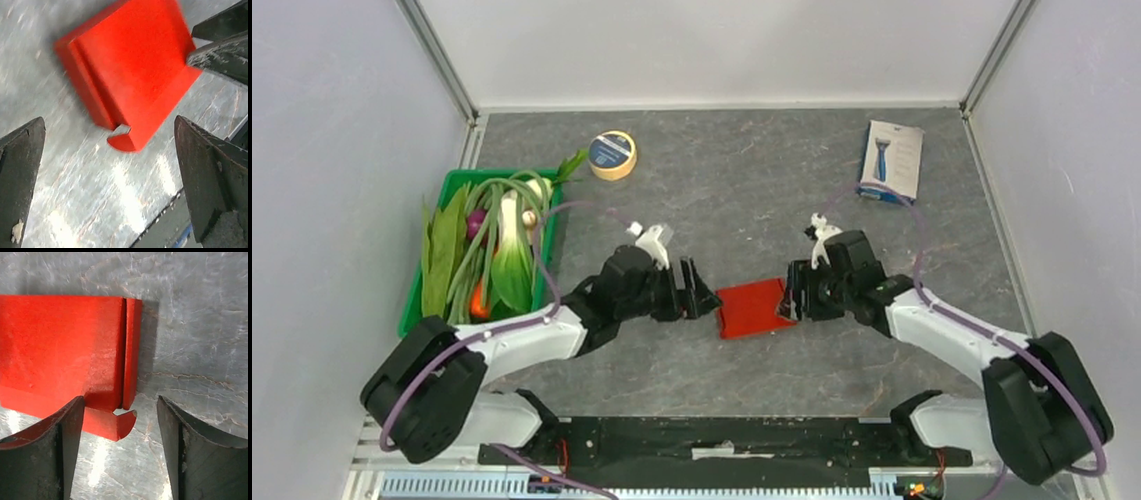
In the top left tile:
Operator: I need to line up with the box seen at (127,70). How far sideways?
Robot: Right: 1.5 cm
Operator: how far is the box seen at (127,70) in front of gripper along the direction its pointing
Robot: 5.9 cm
